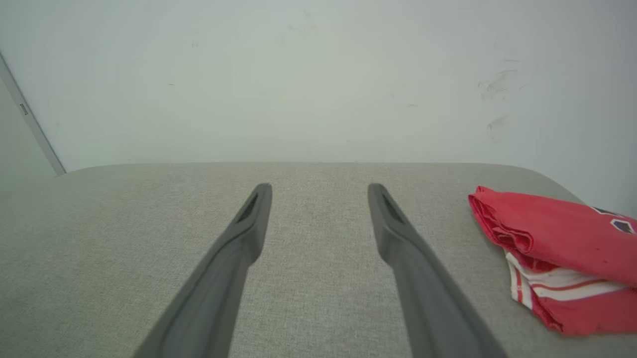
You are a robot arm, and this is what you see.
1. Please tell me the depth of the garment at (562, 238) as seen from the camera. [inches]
I'd estimate 8.3 inches.
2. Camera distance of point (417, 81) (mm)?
577 millimetres, roughly.
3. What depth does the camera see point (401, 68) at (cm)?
I'd say 57.1 centimetres.
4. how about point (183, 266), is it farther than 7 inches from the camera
yes
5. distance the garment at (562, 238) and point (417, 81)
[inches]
Just about 18.3 inches.
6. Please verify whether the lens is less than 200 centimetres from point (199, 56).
yes
